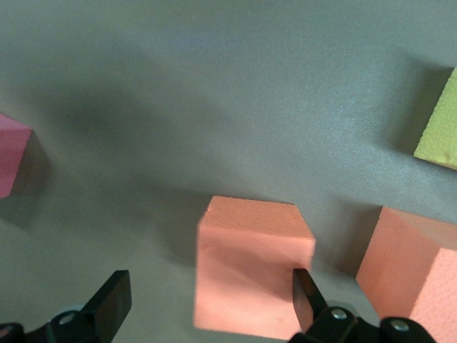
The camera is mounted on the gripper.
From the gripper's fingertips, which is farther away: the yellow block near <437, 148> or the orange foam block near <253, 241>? the yellow block
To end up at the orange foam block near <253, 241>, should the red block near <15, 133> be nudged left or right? right
